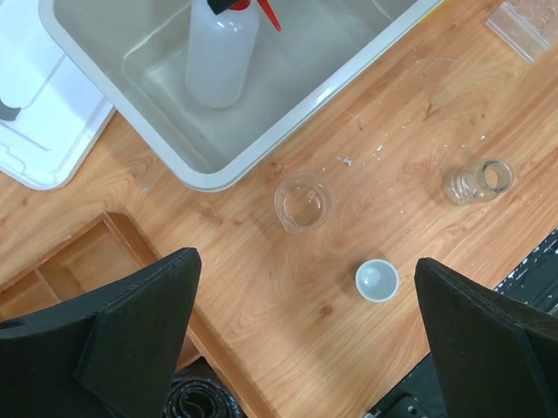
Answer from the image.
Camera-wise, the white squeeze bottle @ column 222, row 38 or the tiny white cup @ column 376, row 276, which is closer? the white squeeze bottle
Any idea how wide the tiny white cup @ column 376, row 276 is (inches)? around 1.8 inches
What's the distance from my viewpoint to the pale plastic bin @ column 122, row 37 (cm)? around 37.1 centimetres
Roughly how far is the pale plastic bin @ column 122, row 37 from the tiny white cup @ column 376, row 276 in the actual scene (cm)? around 35.8 centimetres
